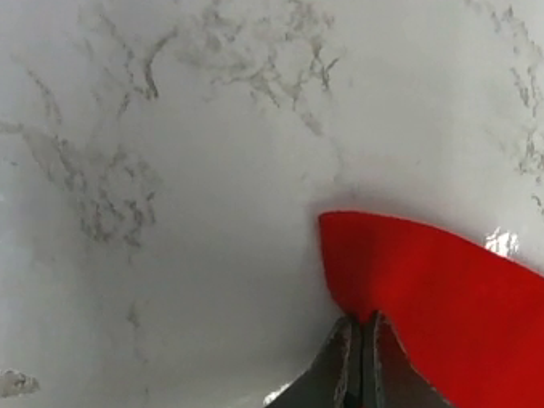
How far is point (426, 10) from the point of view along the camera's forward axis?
0.141 metres

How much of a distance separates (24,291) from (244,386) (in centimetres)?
5.1

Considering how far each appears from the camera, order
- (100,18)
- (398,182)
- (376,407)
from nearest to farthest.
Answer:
1. (376,407)
2. (100,18)
3. (398,182)

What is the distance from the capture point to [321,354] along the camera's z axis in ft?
0.368

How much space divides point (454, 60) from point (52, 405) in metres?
0.116

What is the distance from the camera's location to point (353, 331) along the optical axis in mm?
128

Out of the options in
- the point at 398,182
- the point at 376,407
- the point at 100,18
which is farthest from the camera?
the point at 398,182

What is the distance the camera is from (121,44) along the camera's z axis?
0.417 ft

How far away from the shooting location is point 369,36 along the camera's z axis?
0.456 feet

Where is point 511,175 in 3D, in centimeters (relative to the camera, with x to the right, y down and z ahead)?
(6.1, -0.7, 15.4)

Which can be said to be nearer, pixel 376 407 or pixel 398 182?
pixel 376 407

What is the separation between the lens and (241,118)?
135 millimetres

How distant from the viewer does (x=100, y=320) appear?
13.4 cm

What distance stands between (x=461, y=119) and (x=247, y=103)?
0.170ft

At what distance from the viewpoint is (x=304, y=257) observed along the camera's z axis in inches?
5.64

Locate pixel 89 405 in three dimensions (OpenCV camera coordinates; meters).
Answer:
(-0.038, 0.043, 0.136)

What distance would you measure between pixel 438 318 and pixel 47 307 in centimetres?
8.9

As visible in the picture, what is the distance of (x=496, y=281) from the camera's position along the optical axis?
157 mm

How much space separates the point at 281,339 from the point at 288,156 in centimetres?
4.2

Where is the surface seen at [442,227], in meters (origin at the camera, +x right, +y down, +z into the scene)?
(0.042, 0.006, 0.151)

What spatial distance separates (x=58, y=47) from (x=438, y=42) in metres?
0.080

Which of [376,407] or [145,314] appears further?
[145,314]

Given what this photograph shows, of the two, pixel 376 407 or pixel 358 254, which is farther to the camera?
pixel 358 254
